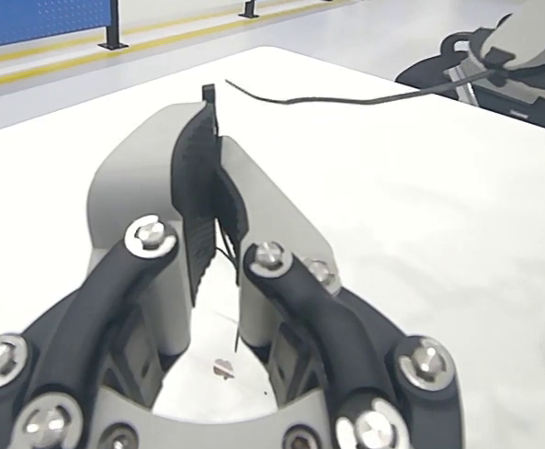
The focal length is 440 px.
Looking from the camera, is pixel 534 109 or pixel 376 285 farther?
pixel 534 109

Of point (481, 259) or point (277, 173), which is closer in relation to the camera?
point (481, 259)

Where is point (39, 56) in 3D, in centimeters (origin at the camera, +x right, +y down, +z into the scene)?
(-126.4, -89.9, 213.8)

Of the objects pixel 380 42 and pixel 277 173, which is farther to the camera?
pixel 380 42

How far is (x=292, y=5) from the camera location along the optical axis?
3791 millimetres

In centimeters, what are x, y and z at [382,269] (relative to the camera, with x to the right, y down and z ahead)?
(8.2, 3.2, 35.4)

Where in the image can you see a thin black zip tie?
[376,101]

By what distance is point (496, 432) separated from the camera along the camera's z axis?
265mm

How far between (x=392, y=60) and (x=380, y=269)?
8.783 feet

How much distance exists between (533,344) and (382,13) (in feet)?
13.644

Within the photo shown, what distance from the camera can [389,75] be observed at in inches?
98.38

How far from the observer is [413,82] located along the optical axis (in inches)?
44.68

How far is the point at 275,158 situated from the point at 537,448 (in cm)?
30.2

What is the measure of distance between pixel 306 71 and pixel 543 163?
345mm

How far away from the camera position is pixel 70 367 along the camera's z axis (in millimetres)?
75

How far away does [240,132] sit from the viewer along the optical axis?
1.623 feet

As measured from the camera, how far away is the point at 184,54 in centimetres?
246.7

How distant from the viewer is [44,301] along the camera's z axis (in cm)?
27.5
